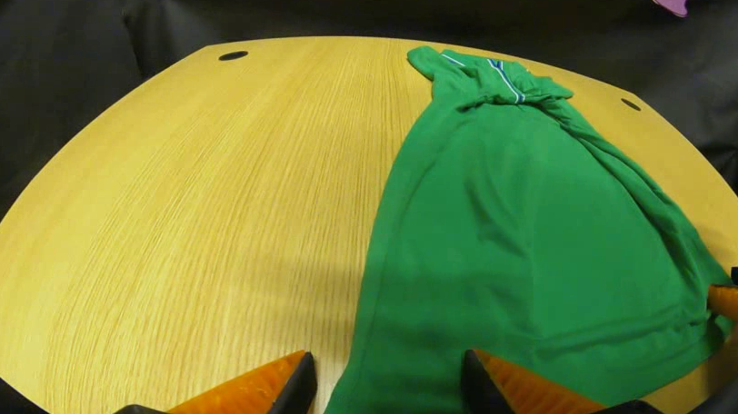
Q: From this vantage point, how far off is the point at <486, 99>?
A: 276 mm.
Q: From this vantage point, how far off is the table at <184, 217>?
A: 171 mm.
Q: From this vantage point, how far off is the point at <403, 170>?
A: 196 mm.
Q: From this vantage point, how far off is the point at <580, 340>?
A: 111 mm.
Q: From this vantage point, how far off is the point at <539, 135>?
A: 240 mm.
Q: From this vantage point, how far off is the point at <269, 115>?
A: 253 mm.
